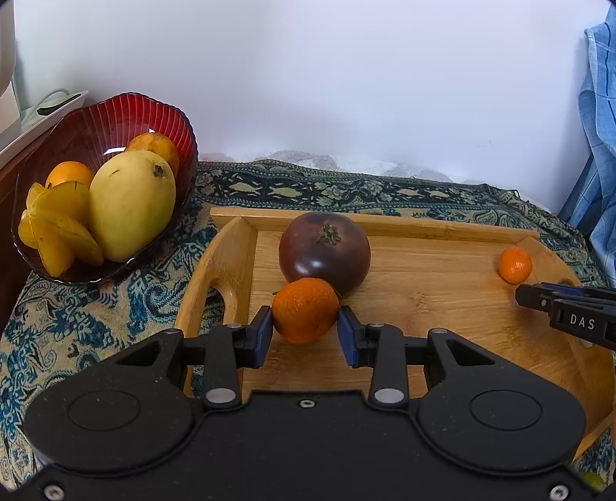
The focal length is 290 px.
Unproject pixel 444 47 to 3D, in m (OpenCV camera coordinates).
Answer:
(0.202, -0.287, 0.314)

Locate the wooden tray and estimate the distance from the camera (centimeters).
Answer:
[424, 300], 21.3 centimeters

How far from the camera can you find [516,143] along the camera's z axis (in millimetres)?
412

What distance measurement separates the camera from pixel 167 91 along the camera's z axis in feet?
1.16

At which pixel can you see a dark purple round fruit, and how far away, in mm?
(324, 253), 184 mm

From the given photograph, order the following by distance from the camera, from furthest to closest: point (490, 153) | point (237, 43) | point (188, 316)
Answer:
1. point (490, 153)
2. point (237, 43)
3. point (188, 316)

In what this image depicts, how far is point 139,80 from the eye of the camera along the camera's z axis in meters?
0.34

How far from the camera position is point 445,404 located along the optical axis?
0.05m

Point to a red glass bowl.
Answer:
[115,111]

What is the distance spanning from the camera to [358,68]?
0.35 meters

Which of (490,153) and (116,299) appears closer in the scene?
(116,299)

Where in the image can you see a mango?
(133, 204)

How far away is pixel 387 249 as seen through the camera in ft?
0.82

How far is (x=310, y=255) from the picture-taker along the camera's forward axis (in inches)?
7.21

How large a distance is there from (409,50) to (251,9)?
227 mm

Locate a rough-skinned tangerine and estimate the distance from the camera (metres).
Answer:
(305, 308), 0.136 metres

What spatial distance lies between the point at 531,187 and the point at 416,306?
51.1 cm

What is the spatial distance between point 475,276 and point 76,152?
1.446 feet

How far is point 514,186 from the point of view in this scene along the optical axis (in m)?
0.47

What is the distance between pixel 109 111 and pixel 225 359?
0.32m

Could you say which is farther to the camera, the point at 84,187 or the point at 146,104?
the point at 146,104

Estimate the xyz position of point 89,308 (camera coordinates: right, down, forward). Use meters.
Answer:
(-0.184, 0.055, 0.188)
